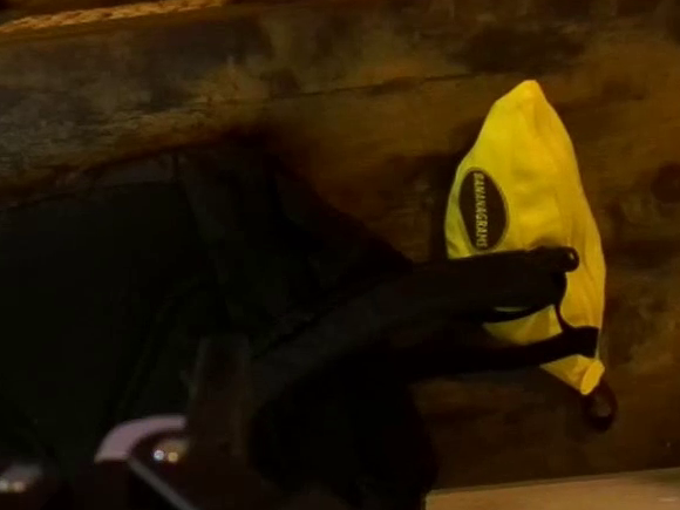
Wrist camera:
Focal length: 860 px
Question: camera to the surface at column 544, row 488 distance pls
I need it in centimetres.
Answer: roughly 64.3 cm

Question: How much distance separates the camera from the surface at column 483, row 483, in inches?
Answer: roughly 25.1 in

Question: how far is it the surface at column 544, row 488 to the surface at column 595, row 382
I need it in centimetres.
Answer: roughly 12.7 cm

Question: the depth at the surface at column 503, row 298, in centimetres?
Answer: roughly 47.6 cm

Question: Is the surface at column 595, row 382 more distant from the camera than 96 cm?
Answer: no

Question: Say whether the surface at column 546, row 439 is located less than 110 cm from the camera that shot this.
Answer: yes

